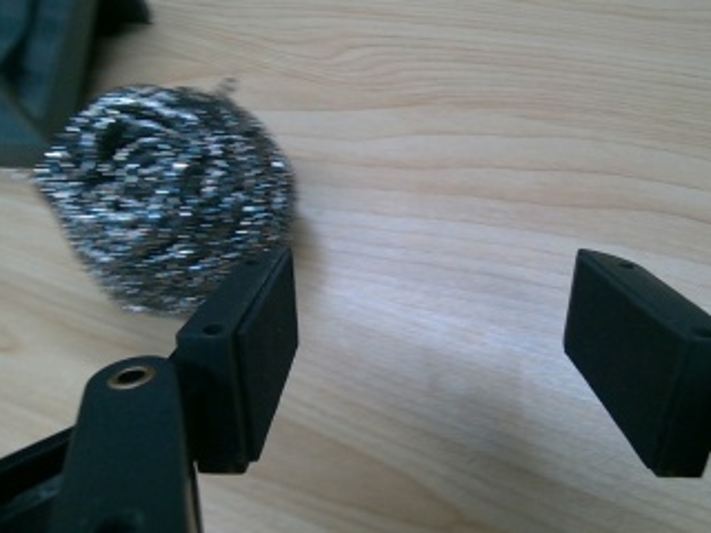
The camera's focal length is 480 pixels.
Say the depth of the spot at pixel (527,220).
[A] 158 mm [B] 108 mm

A

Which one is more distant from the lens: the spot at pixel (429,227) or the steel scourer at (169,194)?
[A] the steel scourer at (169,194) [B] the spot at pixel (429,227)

B

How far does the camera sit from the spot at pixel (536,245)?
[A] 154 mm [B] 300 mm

A

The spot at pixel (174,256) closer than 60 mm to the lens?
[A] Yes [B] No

B

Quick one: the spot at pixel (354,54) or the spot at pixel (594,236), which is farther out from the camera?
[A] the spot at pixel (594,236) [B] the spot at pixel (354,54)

B

